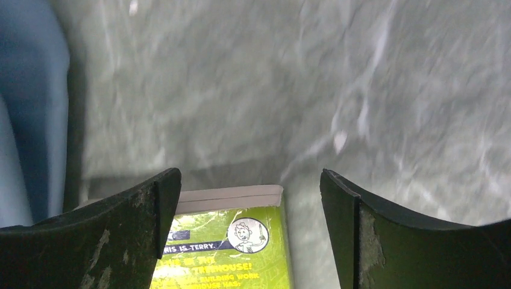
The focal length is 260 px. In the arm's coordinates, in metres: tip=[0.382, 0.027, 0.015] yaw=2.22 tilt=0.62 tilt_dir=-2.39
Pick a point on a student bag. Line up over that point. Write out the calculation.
Student bag: at (27, 120)
Going straight down, the gripper lands at: (252, 170)
Gap right in the picture ≈ -0.109 m
Gap up in the picture ≈ 0.035 m
Picture right, in the arm's axes = (cos(yaw), sin(yaw)) = (cos(2.22), sin(2.22)) = (-0.605, 0.797)
Picture up, in the arm's axes = (-sin(yaw), cos(yaw)) = (-0.797, -0.605)
Move = gap right × picture right + gap up × picture up = -0.109 × (-0.605, 0.797) + 0.035 × (-0.797, -0.605) = (0.038, -0.108) m
Target = tip + move = (0.382, 0.027) + (0.038, -0.108) = (0.420, -0.081) m
Distance to move = √(0.038² + (-0.108)²) = 0.114 m
Lined up already (within 0.02 m)? 0.114 ≥ 0.02, so no
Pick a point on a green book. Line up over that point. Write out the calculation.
Green book: at (232, 244)
Going straight down, the gripper lands at: (252, 170)
Gap right in the picture ≈ -0.009 m
Gap up in the picture ≈ -0.033 m
Picture right, in the arm's axes = (cos(yaw), sin(yaw)) = (cos(2.22), sin(2.22)) = (-0.605, 0.797)
Picture up, in the arm's axes = (-sin(yaw), cos(yaw)) = (-0.797, -0.605)
Move = gap right × picture right + gap up × picture up = -0.009 × (-0.605, 0.797) + (-0.033) × (-0.797, -0.605) = (0.032, 0.013) m
Target = tip + move = (0.382, 0.027) + (0.032, 0.013) = (0.414, 0.040) m
Distance to move = √(0.032² + 0.013²) = 0.035 m
Lined up already (within 0.02 m)? 0.035 ≥ 0.02, so no
